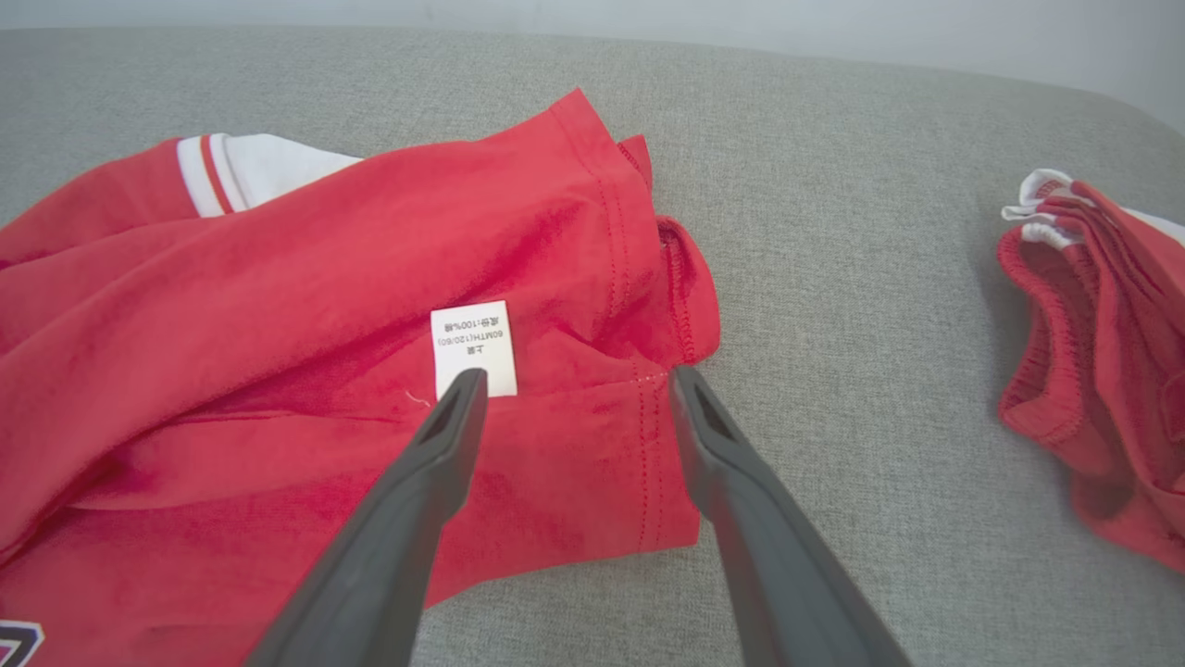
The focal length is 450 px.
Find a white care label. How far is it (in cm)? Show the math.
Location: (473, 348)
Edges: (434, 354), (512, 347)
Apparent span = sqrt((512 - 434)^2 + (354 - 347)^2) = 78 px
Real span ≈ 2.6 cm
Distance from the camera = focal length * real span / apparent span = 450 * 2.6 / 78 = 15.0 cm
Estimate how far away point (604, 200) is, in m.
0.16
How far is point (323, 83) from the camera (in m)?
0.26
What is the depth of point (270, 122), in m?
0.24
